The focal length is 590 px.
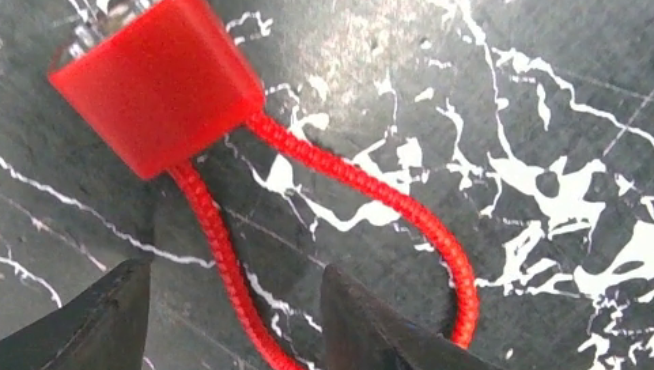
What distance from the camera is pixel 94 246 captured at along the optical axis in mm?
145

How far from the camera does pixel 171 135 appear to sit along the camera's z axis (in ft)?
0.391

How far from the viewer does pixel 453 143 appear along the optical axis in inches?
6.20

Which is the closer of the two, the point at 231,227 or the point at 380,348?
the point at 380,348

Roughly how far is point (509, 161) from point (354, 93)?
1.88 inches

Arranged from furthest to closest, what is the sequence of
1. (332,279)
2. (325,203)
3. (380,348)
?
(325,203), (332,279), (380,348)

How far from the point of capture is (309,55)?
0.139m

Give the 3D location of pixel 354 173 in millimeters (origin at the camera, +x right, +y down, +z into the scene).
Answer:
(6, -3, 153)

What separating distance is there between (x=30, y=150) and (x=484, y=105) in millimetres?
112

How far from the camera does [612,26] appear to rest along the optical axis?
0.155 metres

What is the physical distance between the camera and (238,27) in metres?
0.133

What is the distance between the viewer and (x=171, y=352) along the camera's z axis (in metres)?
0.163

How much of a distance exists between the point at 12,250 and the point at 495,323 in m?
0.140

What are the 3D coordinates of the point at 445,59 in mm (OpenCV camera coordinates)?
(28, -30, 148)

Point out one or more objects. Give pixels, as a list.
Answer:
- red cable lock [154, 91]

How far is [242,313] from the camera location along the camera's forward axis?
0.525ft

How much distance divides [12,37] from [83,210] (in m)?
0.044

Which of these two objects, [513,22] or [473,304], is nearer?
[513,22]
